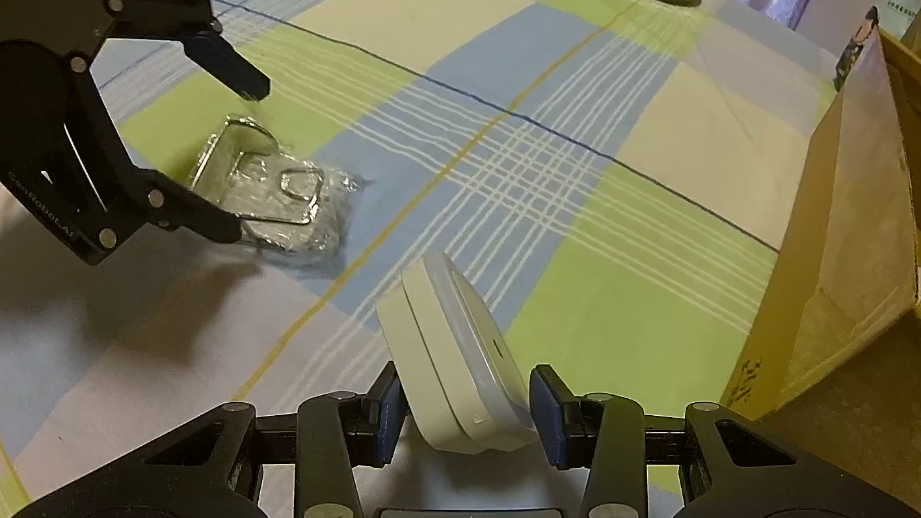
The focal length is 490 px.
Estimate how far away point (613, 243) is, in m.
0.249
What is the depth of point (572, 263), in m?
0.238
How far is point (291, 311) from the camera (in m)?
0.204
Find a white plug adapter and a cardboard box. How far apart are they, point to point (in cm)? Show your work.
White plug adapter: pixel (453, 362), depth ≈ 12.2 cm
Cardboard box: pixel (862, 226), depth ≈ 13.6 cm
Offset across the image ≈ 15.4 cm
Depth offset = 13.6 − 12.2 = 1.4 cm
Distance = √(offset across the image² + depth offset²) = √(15.4² + 1.4²) = 15.5 cm
